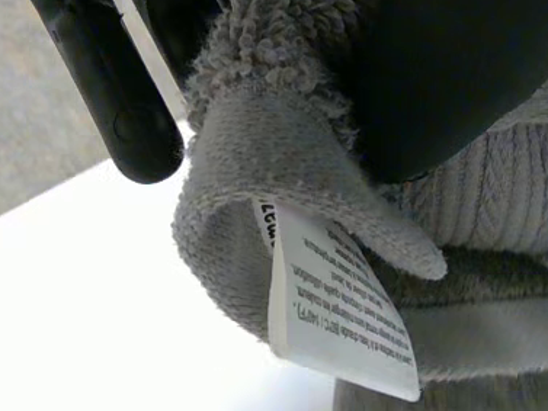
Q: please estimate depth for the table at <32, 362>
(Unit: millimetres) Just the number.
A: 398
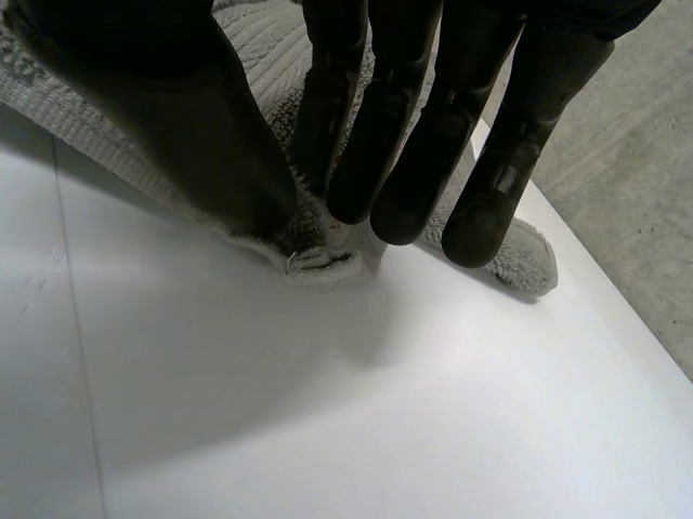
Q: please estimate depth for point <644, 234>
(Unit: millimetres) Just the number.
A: 473
